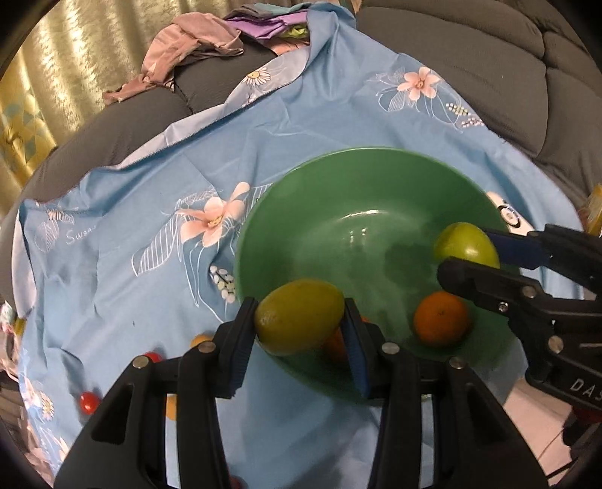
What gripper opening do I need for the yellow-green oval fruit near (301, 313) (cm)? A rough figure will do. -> 4cm.
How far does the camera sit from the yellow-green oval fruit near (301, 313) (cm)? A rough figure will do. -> 10cm.
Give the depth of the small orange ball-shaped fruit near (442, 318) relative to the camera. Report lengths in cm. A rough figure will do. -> 14cm.
